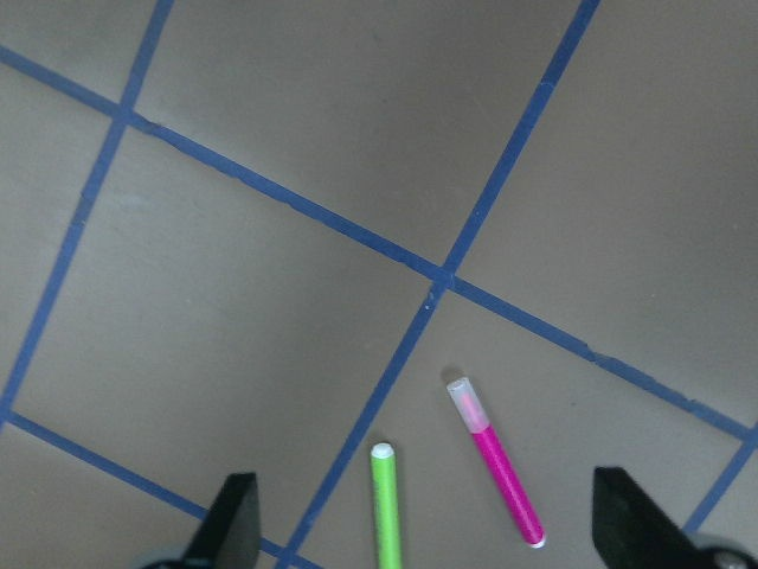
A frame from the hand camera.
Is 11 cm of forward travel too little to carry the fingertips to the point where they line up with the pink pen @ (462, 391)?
Yes.
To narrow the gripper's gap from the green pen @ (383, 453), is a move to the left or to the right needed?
Left.
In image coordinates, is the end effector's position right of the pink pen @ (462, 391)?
No.
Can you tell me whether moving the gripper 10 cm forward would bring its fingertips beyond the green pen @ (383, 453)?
No.
